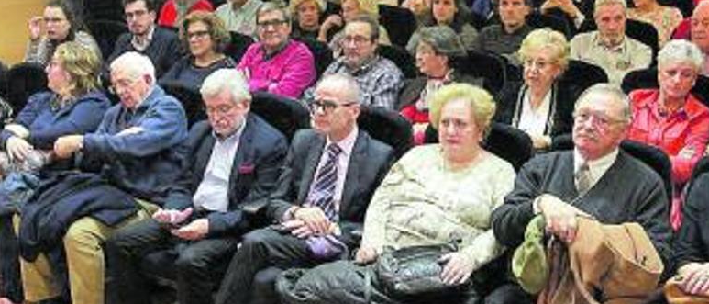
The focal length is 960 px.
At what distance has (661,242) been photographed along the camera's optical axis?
2.70m

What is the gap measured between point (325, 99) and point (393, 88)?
114 centimetres

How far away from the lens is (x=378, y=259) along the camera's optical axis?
3.04m

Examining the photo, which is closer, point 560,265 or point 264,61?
point 560,265

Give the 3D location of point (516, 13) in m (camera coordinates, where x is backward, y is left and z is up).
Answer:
(-4.87, -0.83, 0.71)

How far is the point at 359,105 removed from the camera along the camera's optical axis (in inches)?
139

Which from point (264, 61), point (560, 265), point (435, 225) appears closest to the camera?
point (560, 265)

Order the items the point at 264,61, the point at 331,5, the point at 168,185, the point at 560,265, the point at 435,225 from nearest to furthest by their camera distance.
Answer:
the point at 560,265 < the point at 435,225 < the point at 168,185 < the point at 264,61 < the point at 331,5

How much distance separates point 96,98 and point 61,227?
29.8 inches

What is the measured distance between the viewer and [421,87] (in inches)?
173

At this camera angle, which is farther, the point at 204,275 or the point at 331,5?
the point at 331,5

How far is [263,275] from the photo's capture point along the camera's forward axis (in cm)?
326

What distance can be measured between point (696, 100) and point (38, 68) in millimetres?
3118

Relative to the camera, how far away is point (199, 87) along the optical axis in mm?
4384

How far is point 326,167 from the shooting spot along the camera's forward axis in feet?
11.5

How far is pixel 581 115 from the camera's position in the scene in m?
2.87

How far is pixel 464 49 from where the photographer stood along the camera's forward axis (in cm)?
434

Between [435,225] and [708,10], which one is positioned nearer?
[435,225]

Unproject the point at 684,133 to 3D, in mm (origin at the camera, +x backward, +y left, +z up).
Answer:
(-3479, -1220, 67)

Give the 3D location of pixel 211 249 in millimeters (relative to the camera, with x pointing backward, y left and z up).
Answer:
(-3445, 505, -344)

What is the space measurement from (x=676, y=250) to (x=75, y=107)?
2.60 meters

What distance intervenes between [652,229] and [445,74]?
5.73 ft

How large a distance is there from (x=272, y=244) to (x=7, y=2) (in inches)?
180
